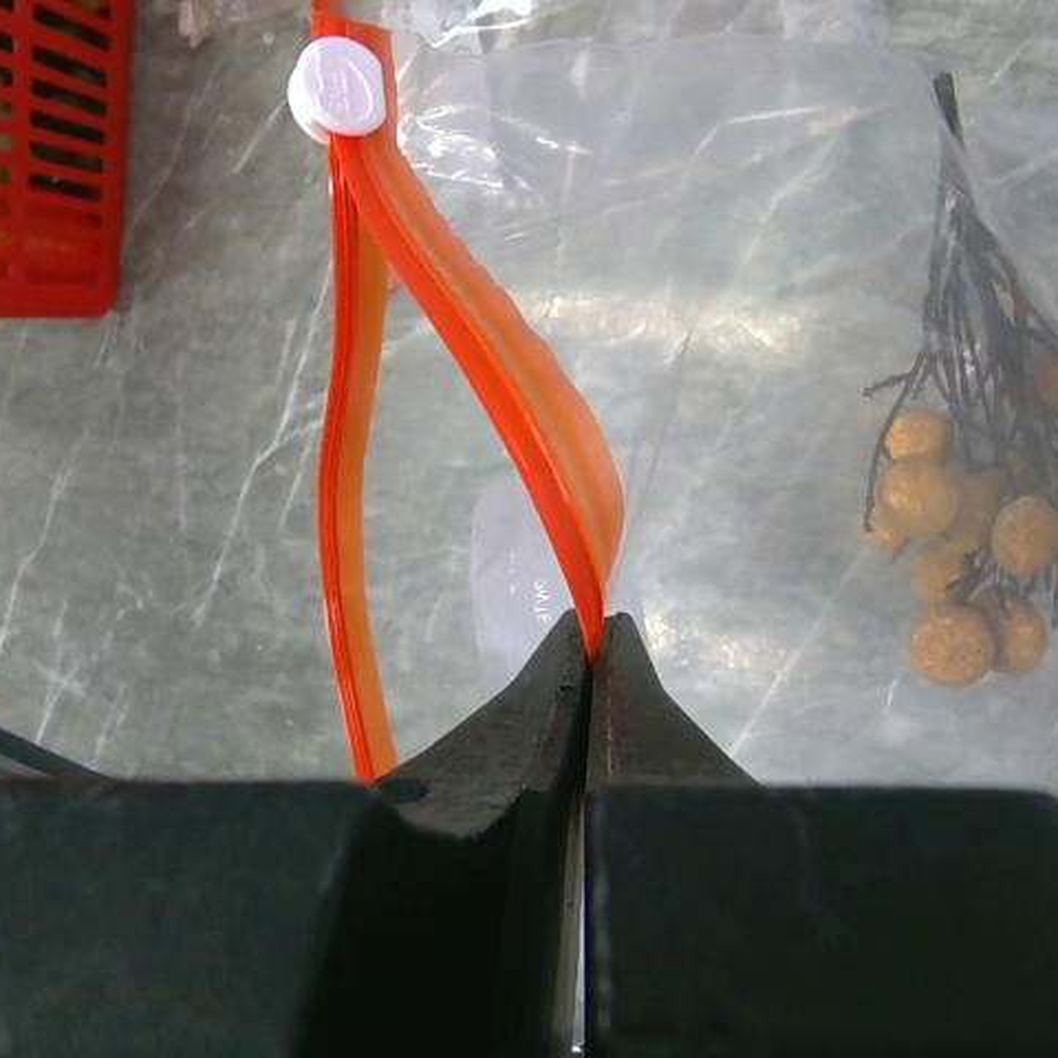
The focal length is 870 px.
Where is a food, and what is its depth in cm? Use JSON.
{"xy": [951, 640], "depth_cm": 33.1}
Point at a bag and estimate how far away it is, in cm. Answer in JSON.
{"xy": [911, 583], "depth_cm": 33.5}
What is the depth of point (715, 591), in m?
0.367
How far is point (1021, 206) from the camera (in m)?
0.307
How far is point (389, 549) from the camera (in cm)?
43.1
